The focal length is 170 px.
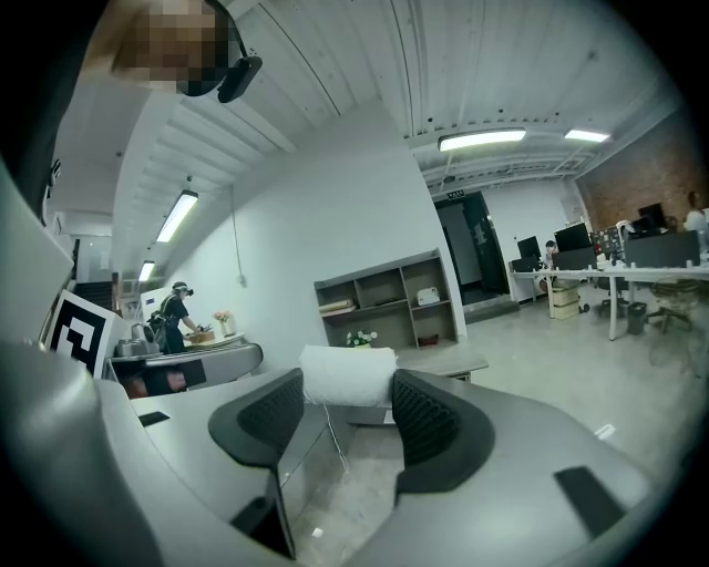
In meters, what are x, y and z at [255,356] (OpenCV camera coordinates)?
(-0.095, 0.067, 0.139)

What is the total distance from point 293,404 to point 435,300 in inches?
38.42

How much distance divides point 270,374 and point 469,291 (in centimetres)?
435.5

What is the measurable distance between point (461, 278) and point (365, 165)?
137.94 inches

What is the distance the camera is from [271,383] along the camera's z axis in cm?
6.9

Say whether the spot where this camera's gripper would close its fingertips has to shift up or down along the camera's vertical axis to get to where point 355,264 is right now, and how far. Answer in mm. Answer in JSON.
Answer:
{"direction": "up", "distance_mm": 206}

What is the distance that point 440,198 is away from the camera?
286.4 centimetres

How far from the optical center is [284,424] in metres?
0.067

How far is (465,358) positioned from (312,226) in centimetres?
131.2

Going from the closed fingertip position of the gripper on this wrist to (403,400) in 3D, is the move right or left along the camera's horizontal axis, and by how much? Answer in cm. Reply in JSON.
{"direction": "right", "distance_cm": 3.4}

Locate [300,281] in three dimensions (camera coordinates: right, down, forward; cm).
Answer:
(-43.0, -3.3, 129.7)

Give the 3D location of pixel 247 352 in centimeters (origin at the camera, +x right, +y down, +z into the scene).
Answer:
(-10.0, 6.3, 13.4)

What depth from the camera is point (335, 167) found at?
1159mm

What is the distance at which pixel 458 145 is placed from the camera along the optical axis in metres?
1.227

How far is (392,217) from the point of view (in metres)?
1.053

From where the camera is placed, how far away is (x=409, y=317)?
1057 mm

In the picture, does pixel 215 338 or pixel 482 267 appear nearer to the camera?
pixel 215 338

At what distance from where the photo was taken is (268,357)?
1.459 metres

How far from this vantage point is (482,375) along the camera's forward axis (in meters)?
1.272

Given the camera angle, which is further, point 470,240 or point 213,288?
point 470,240

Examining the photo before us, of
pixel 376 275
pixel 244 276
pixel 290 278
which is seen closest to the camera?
pixel 376 275

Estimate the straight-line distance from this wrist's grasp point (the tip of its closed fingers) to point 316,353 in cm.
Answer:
2.0

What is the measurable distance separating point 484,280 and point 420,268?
3.342 meters

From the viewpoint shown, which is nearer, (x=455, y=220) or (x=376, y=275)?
(x=376, y=275)

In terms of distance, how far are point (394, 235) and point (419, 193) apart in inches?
13.35

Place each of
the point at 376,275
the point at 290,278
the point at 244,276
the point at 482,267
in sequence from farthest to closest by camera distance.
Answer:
1. the point at 482,267
2. the point at 244,276
3. the point at 290,278
4. the point at 376,275

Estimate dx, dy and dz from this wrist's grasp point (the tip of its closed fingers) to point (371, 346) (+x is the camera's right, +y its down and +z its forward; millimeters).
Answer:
(131, 379, 1044)
